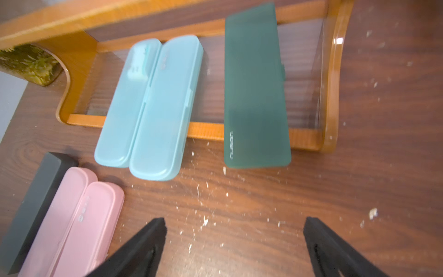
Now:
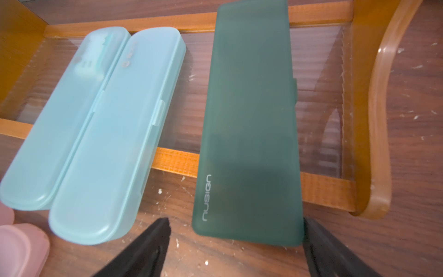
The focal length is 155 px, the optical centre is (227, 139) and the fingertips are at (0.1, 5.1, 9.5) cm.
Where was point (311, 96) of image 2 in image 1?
[298, 75]
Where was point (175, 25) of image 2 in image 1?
[194, 32]
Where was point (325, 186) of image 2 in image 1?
[301, 134]
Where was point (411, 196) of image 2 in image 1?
[366, 140]
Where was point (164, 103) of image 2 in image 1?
[192, 91]
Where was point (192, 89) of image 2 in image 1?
[209, 80]
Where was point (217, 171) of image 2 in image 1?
[236, 129]
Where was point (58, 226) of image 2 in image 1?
[135, 172]
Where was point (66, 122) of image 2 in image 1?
[128, 111]
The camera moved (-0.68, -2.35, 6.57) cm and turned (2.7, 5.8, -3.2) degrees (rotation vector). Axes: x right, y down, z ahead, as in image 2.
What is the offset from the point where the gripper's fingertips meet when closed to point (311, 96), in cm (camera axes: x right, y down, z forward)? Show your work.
In image 1: (298, 75)
Lens distortion: small
Corrected for the turn = (298, 75) rotated by (-2.7, -5.8, 3.2) degrees = (282, 89)
Disparity in x = 282 - 311 = -29 px
Pixels from centre = 282 - 227 = 55 px
Depth = (focal length · move right - pixels from centre · move ahead) / disparity = (155 · (-0.68) - 55 · 6.57) / (-29) = (-105.4 - 361.35) / (-29) = -466.75 / (-29) = 16.1 cm
Right of the camera ≈ 8.6 cm
Down from the camera ≈ -4.2 cm
From the fingertips = (right, down, depth) - fingertips = (8.6, -4.2, 16.1) - (0.1, 5.1, 9.5) = (8.5, -9.3, 6.6) cm
Between the fingers? no
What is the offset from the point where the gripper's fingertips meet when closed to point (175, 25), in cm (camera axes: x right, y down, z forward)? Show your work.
In image 1: (194, 32)
Lens distortion: small, but non-square pixels can throw off triangulation
Depth ≈ 21.3 cm
Right of the camera ≈ -7.2 cm
Down from the camera ≈ -14.6 cm
From the fingertips = (right, down, depth) - fingertips = (-7.2, -14.6, 21.3) - (0.1, 5.1, 9.5) = (-7.3, -19.7, 11.8) cm
Between the fingers? no
